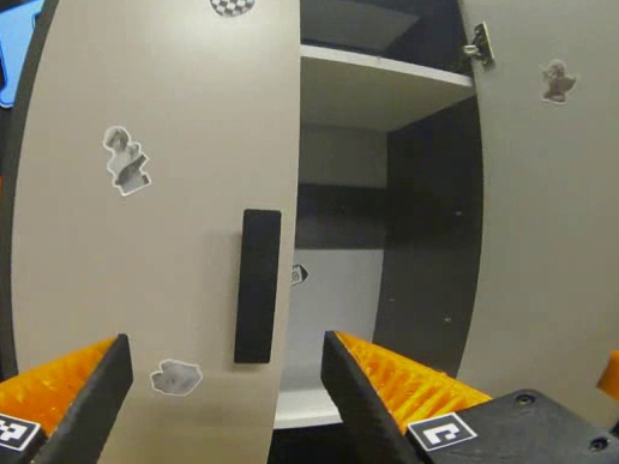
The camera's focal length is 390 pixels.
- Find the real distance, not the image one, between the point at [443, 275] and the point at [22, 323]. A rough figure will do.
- 0.49 m or so.
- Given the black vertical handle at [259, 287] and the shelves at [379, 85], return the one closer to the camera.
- The black vertical handle is nearer the lens.
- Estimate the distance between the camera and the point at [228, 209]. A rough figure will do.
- That's 0.31 m.
